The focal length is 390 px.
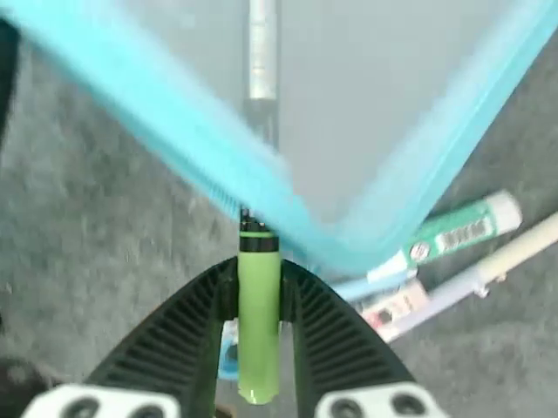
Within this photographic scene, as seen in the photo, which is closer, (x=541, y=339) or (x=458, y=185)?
(x=458, y=185)

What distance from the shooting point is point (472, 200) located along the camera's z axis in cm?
21.3

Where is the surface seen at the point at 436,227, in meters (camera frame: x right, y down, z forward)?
(0.078, 0.010, 0.205)

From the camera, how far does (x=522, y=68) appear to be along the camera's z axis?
18.3 centimetres

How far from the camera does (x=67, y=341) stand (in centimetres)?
24.9

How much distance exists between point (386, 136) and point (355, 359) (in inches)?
5.33

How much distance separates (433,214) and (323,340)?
143mm

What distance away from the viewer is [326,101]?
0.630 ft

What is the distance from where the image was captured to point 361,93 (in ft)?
0.627

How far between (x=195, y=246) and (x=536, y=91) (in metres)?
0.193

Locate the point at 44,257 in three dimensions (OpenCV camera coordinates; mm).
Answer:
(-139, 28, 227)

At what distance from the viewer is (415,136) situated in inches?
7.84

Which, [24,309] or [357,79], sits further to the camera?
[24,309]

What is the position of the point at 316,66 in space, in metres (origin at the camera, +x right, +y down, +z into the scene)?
(0.014, -0.067, 0.186)

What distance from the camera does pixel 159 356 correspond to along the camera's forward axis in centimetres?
8.9

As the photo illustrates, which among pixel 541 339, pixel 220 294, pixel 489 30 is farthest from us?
pixel 541 339

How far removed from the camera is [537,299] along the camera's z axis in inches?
9.33

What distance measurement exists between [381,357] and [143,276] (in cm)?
17.6

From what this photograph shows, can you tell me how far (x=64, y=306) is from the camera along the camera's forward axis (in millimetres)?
239

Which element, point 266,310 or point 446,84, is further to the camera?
point 446,84

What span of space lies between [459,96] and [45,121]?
20.5 centimetres

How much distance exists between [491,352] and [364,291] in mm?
100

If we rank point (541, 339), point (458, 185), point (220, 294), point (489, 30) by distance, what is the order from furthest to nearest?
point (541, 339), point (458, 185), point (489, 30), point (220, 294)
